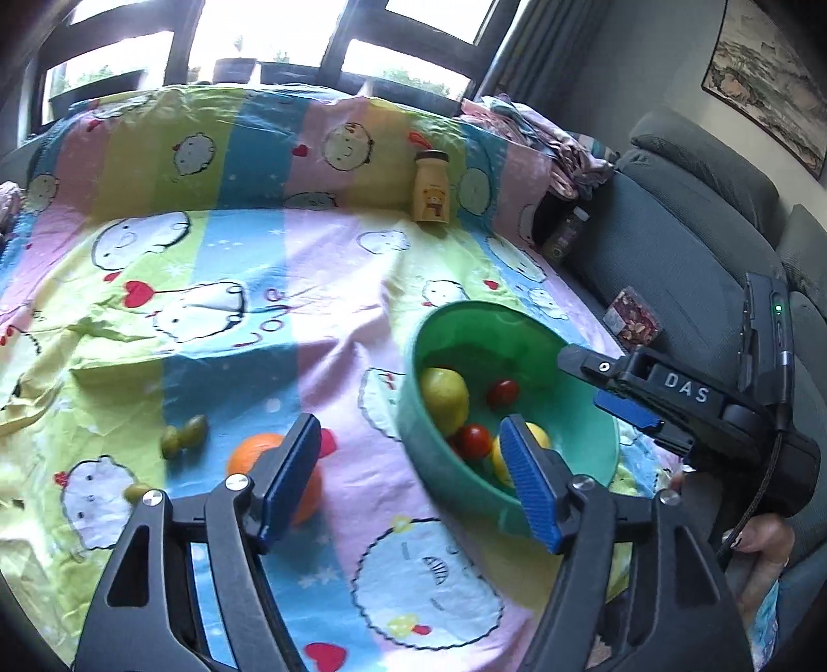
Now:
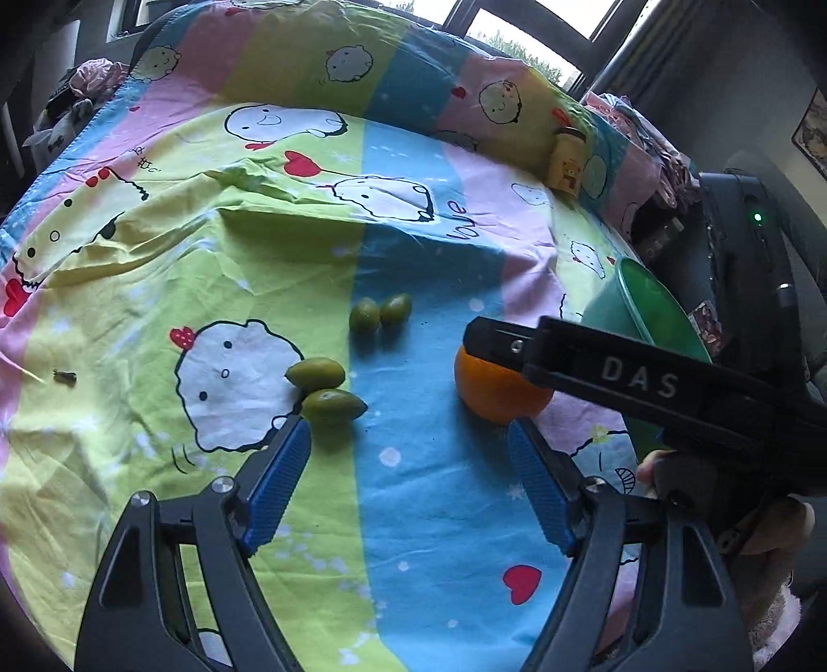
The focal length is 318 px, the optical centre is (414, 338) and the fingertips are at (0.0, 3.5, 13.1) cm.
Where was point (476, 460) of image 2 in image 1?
[265, 555]
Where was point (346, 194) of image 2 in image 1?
[161, 323]
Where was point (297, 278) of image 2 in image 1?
[127, 416]
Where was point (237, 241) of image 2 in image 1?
[86, 394]
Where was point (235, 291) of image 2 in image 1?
[89, 436]
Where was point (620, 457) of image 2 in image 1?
[428, 546]
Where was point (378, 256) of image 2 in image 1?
[175, 386]
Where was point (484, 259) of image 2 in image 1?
[274, 359]
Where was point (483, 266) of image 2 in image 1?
[275, 366]
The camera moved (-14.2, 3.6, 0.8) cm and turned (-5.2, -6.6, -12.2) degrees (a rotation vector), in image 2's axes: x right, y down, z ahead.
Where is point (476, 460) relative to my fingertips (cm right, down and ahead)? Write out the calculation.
Match in image 1: (265, 555)
Lens distortion: too large to triangulate
Depth by eye ≈ 17.1 cm
Right of the camera ≈ 3.6 cm
Down from the camera ≈ 7.0 cm
From the fingertips = (right, down, depth) - fingertips = (3.6, 7.0, 17.1) - (0.0, 3.5, 13.1) = (3.6, 3.5, 4.0) cm
Between the fingers? no
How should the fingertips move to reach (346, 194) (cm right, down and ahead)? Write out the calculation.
Match in image 1: (161, 323)
Lens distortion: too large to triangulate
Depth by eye ≈ 23.9 cm
Right of the camera ≈ -5.6 cm
Down from the camera ≈ -11.9 cm
From the fingertips = (right, down, depth) - fingertips = (-5.6, -11.9, 23.9) - (0.0, 3.5, 13.1) = (-5.6, -15.4, 10.8) cm
Between the fingers? no
